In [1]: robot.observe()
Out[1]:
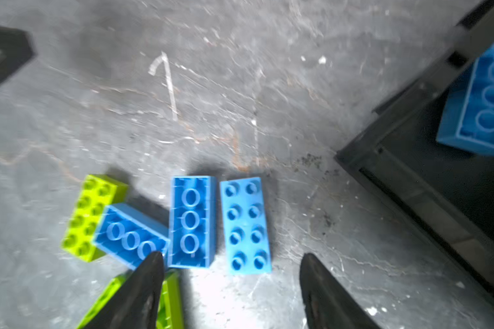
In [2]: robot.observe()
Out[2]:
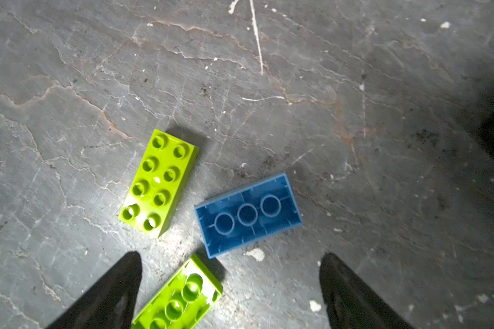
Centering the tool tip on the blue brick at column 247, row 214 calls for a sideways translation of 12 millimeters right.
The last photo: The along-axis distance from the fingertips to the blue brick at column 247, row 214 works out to 46 millimeters.
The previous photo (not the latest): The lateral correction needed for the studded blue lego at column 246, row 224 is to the right.
